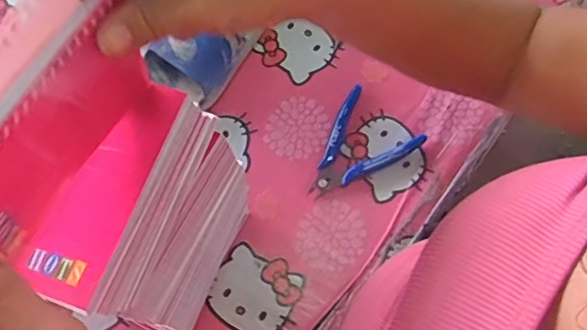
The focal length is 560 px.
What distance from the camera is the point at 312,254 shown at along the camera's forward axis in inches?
20.37

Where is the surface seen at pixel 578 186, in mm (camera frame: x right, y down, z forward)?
(134, 10, 261)

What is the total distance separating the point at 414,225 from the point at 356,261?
0.065 metres

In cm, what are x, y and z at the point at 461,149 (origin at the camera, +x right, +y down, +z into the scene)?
(16.5, -1.5, 54.7)

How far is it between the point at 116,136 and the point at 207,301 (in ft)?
0.771

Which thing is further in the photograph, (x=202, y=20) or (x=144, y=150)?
(x=144, y=150)

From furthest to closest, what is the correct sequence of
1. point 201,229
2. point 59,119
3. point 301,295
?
point 301,295
point 201,229
point 59,119

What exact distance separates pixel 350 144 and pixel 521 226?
299 mm

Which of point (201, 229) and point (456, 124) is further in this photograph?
point (456, 124)

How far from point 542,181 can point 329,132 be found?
28.8 cm

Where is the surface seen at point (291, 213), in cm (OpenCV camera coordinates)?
(-0.2, 4.6, 53.1)

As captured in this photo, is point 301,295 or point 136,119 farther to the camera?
point 301,295

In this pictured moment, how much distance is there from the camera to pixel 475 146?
549mm

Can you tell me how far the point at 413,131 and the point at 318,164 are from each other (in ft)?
0.339

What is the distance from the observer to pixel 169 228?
14.36 inches

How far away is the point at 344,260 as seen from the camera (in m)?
0.512

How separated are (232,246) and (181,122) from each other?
0.221m

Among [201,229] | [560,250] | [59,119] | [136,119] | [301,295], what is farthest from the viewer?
[301,295]

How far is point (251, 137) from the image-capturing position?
0.559 m

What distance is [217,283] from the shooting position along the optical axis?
1.677 ft

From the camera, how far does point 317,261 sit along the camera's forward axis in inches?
20.28

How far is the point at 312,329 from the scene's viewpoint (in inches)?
19.42

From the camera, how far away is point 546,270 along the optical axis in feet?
0.761
